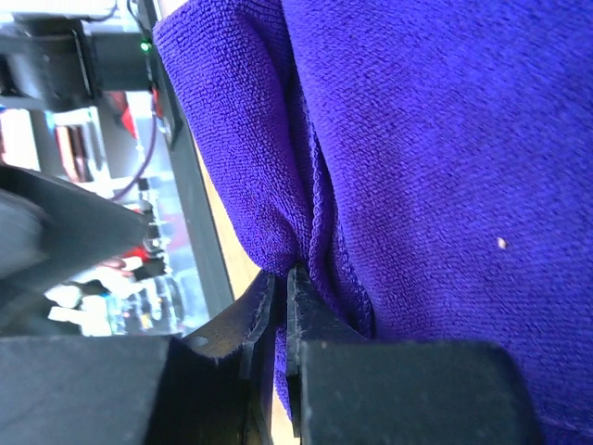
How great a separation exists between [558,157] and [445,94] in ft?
0.091

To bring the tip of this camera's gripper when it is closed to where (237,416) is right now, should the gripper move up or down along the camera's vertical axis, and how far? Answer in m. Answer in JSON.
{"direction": "down", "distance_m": 0.019}

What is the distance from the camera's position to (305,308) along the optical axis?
3.72 inches

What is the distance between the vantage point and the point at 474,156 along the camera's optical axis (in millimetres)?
81

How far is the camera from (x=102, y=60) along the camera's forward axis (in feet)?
1.246

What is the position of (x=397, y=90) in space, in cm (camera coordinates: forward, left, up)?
(9.3, -2.5, 3.4)

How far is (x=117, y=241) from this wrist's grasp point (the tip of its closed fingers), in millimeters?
78

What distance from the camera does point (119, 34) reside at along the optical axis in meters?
0.380

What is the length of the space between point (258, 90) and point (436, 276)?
0.259ft

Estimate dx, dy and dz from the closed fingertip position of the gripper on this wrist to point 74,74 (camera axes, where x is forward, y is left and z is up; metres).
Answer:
(0.222, 0.224, 0.174)

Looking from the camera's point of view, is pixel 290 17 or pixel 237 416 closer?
pixel 237 416

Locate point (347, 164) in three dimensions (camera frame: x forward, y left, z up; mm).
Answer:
(108, -15, 18)

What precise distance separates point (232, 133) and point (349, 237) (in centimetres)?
5.2

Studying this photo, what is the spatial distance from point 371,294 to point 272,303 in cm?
3.1

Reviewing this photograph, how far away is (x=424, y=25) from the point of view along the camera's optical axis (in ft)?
0.273

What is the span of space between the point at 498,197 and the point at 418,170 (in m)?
0.021

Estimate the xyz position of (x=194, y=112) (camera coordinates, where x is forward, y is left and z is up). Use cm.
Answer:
(12.6, 3.6, 3.9)

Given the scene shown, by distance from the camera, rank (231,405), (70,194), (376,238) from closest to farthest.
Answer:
(231,405) → (376,238) → (70,194)

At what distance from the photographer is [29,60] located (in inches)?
13.36

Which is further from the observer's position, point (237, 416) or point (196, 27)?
point (196, 27)

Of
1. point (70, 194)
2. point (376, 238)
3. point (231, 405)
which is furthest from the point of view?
point (70, 194)

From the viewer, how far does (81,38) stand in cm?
36.6

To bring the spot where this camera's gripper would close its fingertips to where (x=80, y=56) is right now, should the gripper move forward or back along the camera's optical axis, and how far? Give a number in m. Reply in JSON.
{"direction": "forward", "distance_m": 0.221}

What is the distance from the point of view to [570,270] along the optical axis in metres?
0.070

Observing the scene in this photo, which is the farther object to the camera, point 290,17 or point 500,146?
point 290,17

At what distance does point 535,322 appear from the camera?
0.078 m

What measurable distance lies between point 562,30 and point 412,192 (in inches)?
1.78
